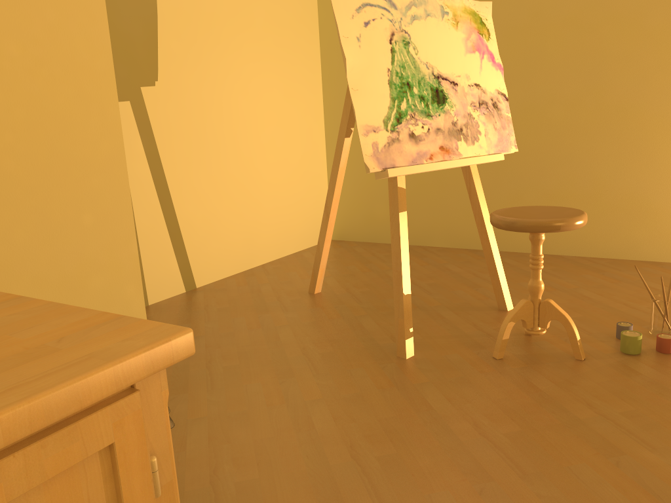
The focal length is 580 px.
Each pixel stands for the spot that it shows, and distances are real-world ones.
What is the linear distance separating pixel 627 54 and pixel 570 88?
35 centimetres

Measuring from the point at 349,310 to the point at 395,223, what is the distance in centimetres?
75

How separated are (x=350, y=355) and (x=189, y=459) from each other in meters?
0.85

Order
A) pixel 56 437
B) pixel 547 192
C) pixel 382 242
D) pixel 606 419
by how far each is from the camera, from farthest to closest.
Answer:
pixel 382 242 → pixel 547 192 → pixel 606 419 → pixel 56 437

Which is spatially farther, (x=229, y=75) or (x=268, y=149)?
(x=268, y=149)

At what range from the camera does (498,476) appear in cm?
151

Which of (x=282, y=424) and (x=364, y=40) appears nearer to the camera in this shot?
(x=282, y=424)

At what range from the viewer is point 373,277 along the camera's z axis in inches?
138

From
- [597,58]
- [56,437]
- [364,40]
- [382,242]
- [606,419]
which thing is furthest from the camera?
[382,242]

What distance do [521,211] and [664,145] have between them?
1.65m

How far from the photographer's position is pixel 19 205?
3.75 feet

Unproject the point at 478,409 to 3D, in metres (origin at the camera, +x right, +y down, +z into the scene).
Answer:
(0.45, 0.50, 1.85)

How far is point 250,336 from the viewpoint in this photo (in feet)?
8.59

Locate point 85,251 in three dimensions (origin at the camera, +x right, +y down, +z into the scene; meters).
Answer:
(-0.55, 0.00, 1.27)

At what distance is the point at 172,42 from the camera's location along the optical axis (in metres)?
3.21

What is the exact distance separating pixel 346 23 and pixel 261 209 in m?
1.99

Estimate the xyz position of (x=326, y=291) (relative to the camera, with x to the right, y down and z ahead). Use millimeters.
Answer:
(-50, 226, 3262)

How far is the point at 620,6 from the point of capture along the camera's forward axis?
3328 millimetres

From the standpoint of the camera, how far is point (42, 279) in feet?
3.91

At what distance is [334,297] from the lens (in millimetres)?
3154

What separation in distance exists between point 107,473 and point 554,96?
144 inches

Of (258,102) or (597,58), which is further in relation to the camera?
(258,102)

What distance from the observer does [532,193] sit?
381cm
